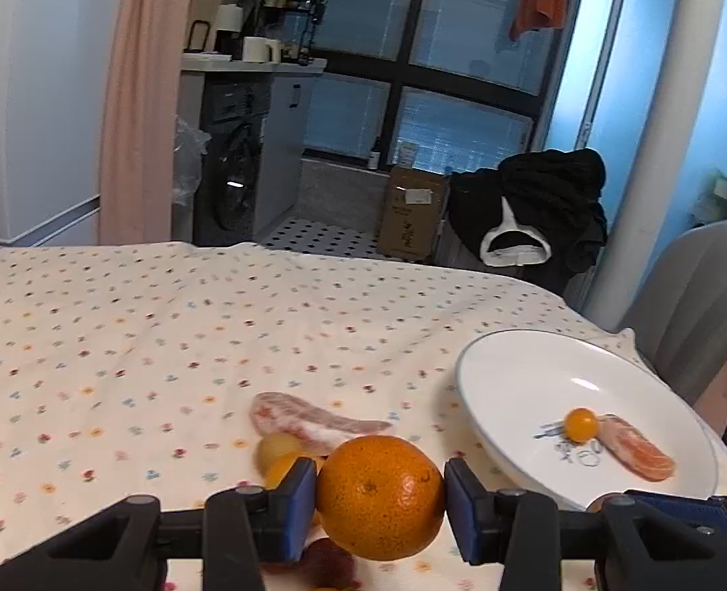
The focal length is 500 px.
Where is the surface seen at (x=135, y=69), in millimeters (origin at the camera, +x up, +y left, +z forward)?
(551, 541, 1009)

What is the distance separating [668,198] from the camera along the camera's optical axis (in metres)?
1.129

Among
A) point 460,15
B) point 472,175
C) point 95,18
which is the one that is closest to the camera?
point 95,18

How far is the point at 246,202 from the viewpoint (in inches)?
80.45

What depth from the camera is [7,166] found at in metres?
0.733

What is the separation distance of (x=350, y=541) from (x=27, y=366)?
0.285 m

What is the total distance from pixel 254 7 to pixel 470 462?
2.798 metres

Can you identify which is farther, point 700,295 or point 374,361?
point 700,295

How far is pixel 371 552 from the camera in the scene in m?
0.131

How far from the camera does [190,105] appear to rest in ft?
4.685

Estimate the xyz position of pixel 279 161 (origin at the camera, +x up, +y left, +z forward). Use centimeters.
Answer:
(67.0, 41.6, 239.0)

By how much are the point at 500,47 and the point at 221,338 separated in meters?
2.649

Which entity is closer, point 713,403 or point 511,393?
point 511,393

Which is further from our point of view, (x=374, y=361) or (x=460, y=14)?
(x=460, y=14)

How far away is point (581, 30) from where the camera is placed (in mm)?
2029

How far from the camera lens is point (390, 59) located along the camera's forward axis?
257.1cm

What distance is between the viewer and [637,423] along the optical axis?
1.135ft

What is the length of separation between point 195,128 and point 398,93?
155.5cm

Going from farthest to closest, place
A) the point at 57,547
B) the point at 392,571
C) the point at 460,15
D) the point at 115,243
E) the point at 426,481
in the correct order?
the point at 460,15
the point at 115,243
the point at 392,571
the point at 426,481
the point at 57,547

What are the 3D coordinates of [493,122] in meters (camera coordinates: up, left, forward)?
(0.989, -0.718, 2.628)

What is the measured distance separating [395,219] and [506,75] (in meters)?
1.045

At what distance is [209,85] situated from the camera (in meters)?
1.478

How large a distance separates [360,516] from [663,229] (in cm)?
135.9
